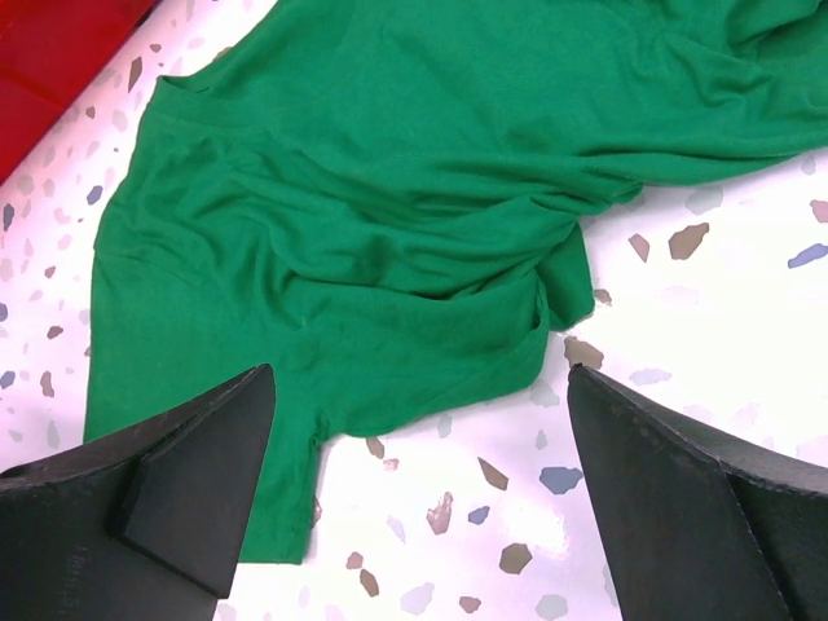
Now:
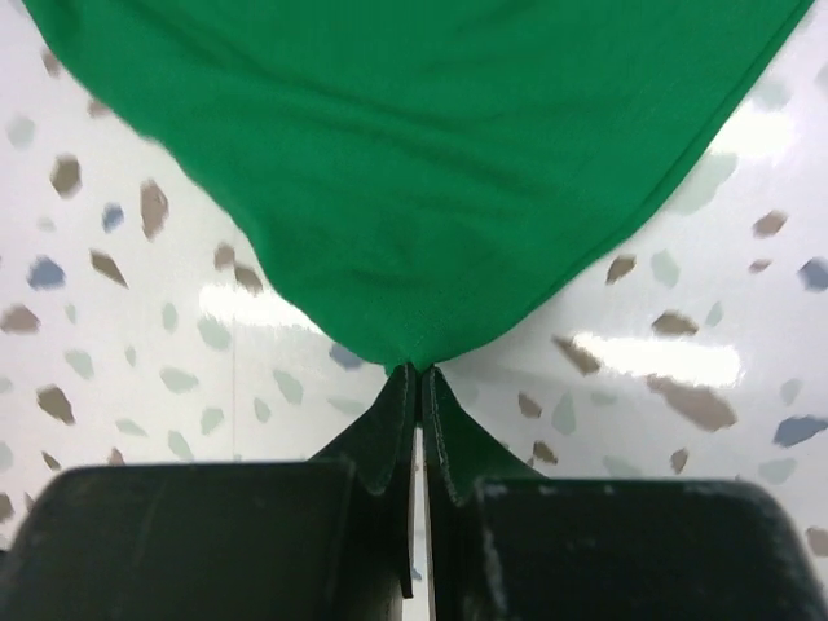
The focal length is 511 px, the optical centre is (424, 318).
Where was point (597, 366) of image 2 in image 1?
out of view
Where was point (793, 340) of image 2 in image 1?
out of view
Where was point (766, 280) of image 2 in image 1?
out of view
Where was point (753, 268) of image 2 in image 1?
out of view
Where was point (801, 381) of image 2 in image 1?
out of view
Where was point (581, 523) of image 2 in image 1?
on the gripper
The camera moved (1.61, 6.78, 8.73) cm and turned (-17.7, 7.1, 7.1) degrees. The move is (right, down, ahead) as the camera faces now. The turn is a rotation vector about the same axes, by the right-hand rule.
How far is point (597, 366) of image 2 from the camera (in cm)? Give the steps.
Match in image 1: out of view, so can't triangulate
Estimated depth ≈ 16.7 cm
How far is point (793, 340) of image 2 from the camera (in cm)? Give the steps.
Match in image 1: out of view, so can't triangulate
Estimated depth ≈ 15.3 cm
